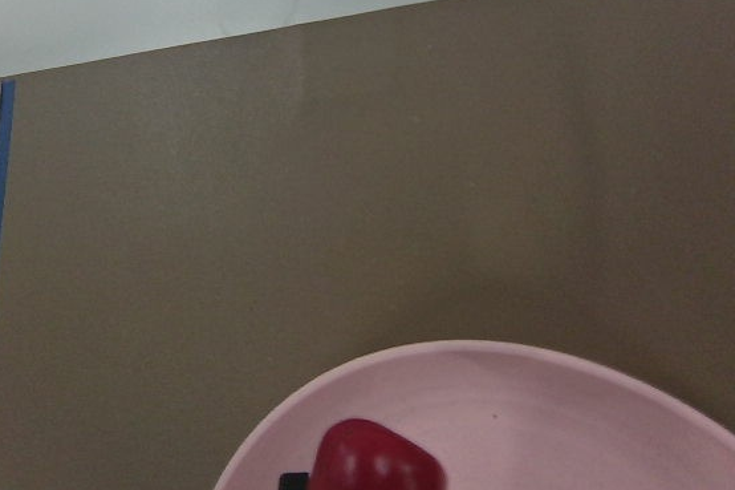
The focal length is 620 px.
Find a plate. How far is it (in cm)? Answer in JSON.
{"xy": [512, 417], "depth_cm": 19.2}
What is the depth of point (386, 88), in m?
0.240
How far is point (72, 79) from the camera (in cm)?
31.2
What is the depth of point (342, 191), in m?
0.240
